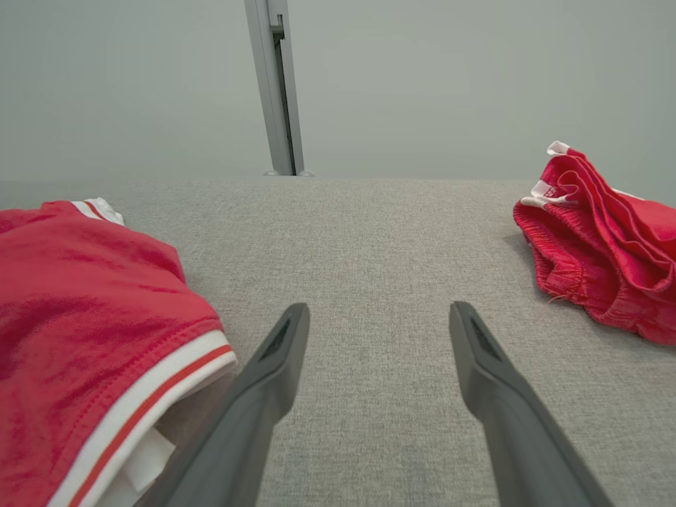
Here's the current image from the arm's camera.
Who's farther from the camera here, the grey upright post @ (274, 85) or the spot at (402, 422)?
Options: the grey upright post @ (274, 85) | the spot at (402, 422)
the grey upright post @ (274, 85)

how far is the spot at (352, 277) from the spot at (674, 286) in real life
Options: 173 millimetres | 112 millimetres
173 millimetres

the spot at (427, 223) vs the spot at (352, 277), which is further away
Options: the spot at (352, 277) | the spot at (427, 223)
the spot at (427, 223)

Next: depth of the spot at (141, 134) minus depth of the spot at (385, 224).
Options: 446 millimetres | 1472 millimetres | 810 millimetres
446 millimetres

The spot at (275, 463) is less than 61 millimetres from camera, true?
Options: Yes | No
No

Checking: how far is the spot at (674, 286) from my camera right now?
Options: 149 millimetres | 251 millimetres
149 millimetres

